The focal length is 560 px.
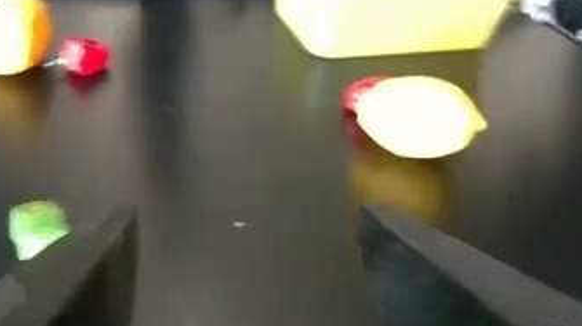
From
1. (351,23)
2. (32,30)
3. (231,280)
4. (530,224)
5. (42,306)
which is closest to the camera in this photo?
(42,306)

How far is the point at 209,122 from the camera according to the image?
372mm

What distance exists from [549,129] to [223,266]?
0.862 ft

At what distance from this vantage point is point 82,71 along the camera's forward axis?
0.396m

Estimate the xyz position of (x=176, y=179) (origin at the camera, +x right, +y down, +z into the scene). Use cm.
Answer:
(-6.7, 0.9, 32.2)

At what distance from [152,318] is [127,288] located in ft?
0.534

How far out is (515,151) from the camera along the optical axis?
1.276 feet

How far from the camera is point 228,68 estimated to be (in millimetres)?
432

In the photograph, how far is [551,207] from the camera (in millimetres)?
347

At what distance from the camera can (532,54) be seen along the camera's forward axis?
51.6 cm

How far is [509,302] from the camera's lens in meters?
0.072

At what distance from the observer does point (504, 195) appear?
0.352m

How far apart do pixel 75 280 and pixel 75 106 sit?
326mm

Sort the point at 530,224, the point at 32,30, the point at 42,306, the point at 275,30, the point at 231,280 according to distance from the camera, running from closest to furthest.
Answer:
1. the point at 42,306
2. the point at 231,280
3. the point at 530,224
4. the point at 32,30
5. the point at 275,30

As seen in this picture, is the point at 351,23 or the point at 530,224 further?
the point at 351,23

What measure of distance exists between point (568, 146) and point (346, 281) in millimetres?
210

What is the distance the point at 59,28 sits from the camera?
1.492 ft

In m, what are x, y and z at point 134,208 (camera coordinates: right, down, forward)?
(-0.085, 0.025, 0.297)

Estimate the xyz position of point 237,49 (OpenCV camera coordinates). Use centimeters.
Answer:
(-4.6, -9.4, 46.1)

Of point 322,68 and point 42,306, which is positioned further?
point 322,68

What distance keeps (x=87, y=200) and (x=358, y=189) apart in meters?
0.154
